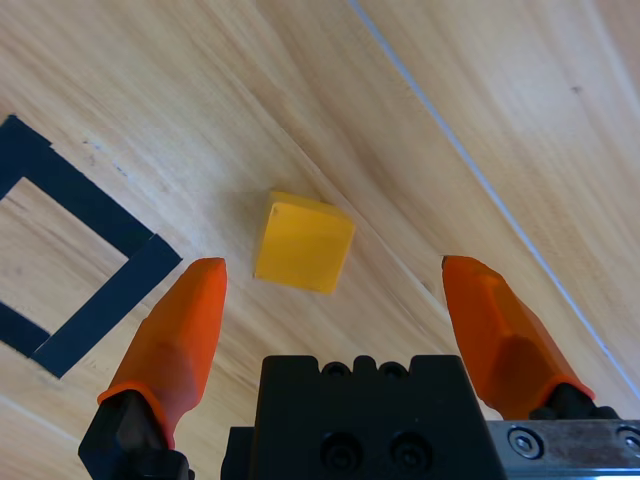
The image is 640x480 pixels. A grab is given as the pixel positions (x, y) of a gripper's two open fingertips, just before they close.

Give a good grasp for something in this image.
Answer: [[239, 217], [351, 247]]

